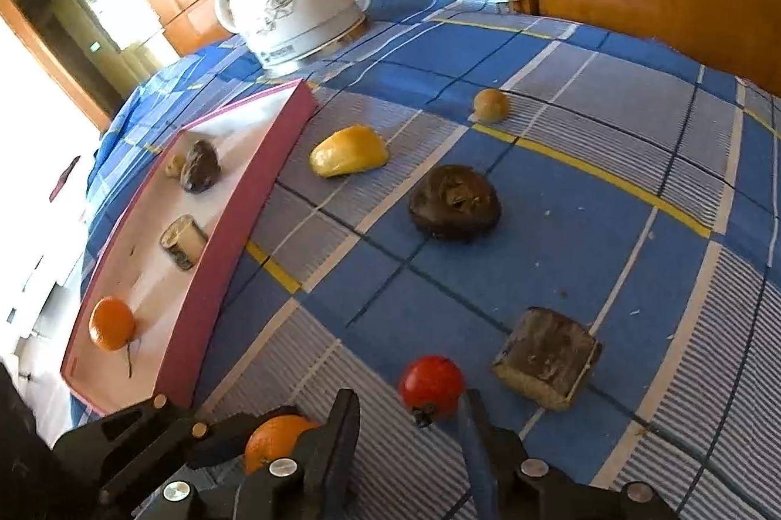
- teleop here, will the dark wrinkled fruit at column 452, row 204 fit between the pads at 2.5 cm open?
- no
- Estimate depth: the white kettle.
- ~27.4 cm
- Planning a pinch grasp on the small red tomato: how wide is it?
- ~2.5 cm
